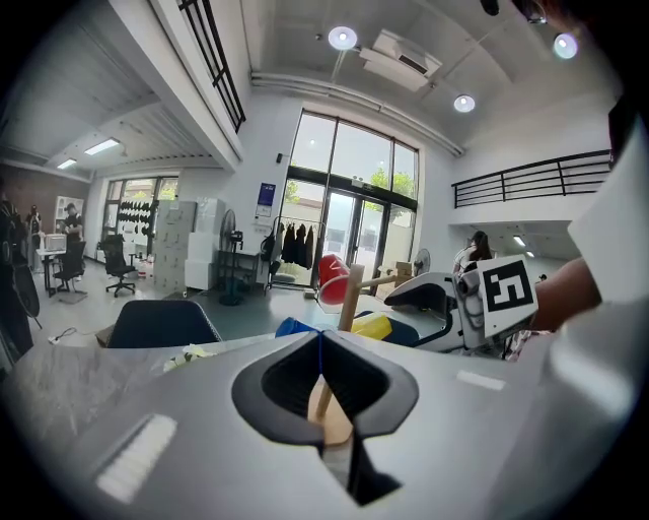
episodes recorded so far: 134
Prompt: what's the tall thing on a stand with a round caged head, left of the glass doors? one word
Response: fan

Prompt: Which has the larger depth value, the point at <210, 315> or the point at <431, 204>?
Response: In this photo, of the point at <210, 315> and the point at <431, 204>, the more distant one is the point at <431, 204>.

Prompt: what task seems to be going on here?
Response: handling cups on a wooden rack

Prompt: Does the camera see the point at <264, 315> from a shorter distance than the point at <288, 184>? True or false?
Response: True.

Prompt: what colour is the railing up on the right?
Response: black

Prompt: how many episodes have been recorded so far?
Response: 134 episodes

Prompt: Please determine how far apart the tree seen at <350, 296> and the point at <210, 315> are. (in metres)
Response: The actual distance between the tree seen at <350, 296> and the point at <210, 315> is close to 2.22 m.

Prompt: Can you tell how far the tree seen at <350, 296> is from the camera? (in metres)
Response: The tree seen at <350, 296> lies at roughly 0.22 m from the camera.

